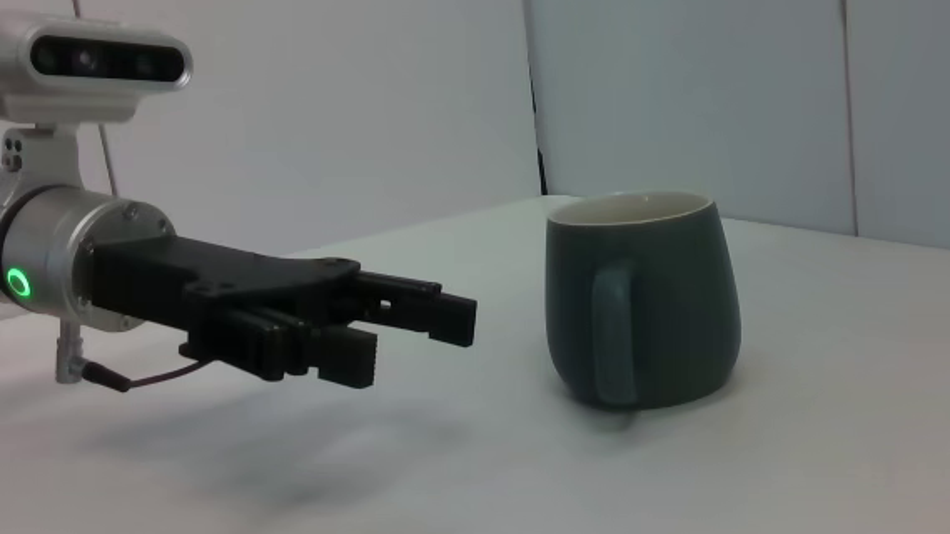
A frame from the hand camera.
The cup measures nine centimetres across.
The picture puts the cup at a depth of forty-six centimetres.
